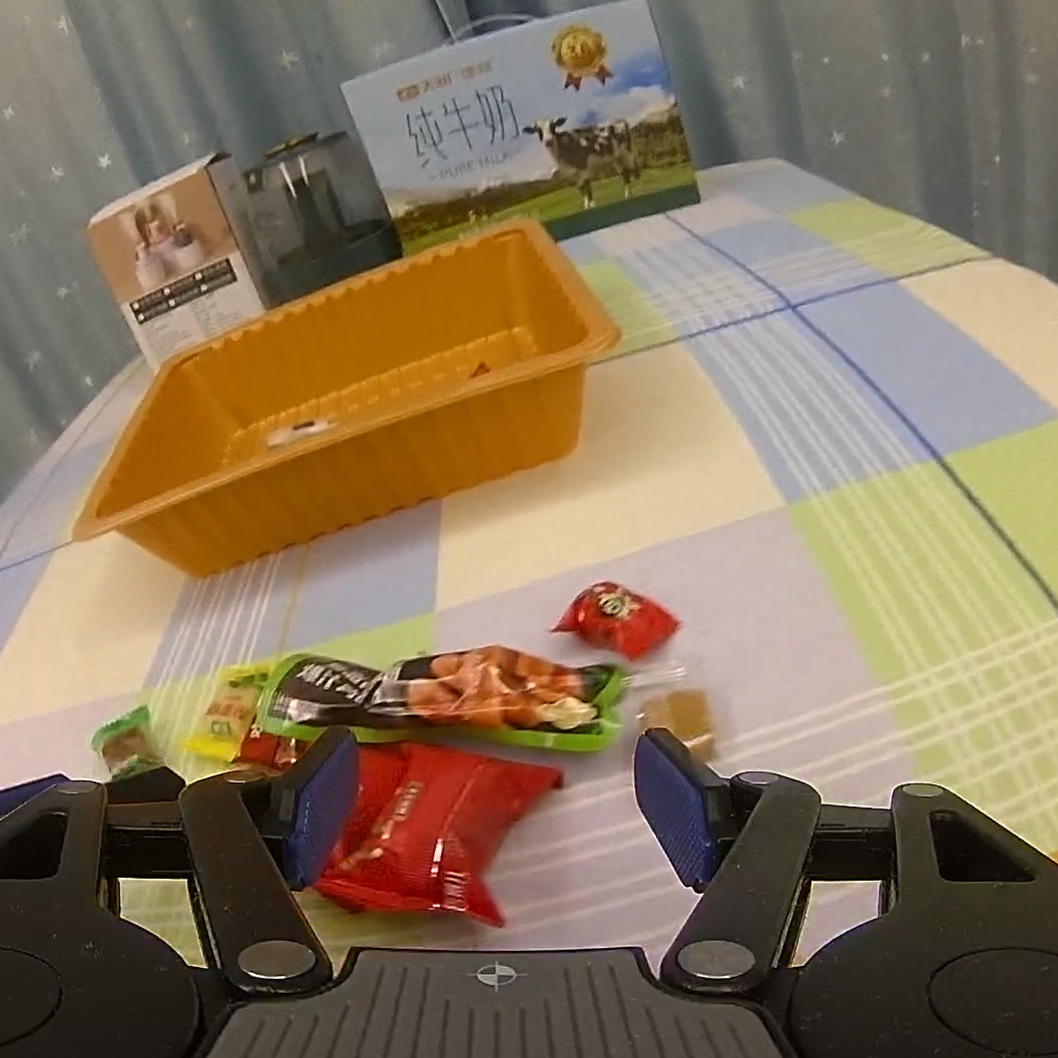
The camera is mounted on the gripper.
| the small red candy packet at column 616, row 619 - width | 22 millimeters |
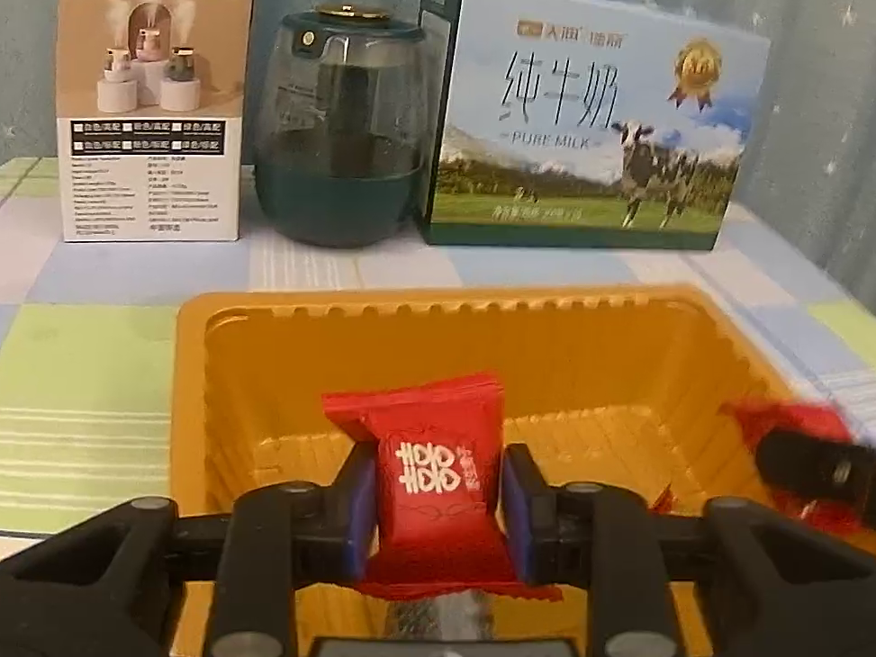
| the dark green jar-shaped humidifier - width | 118 millimeters |
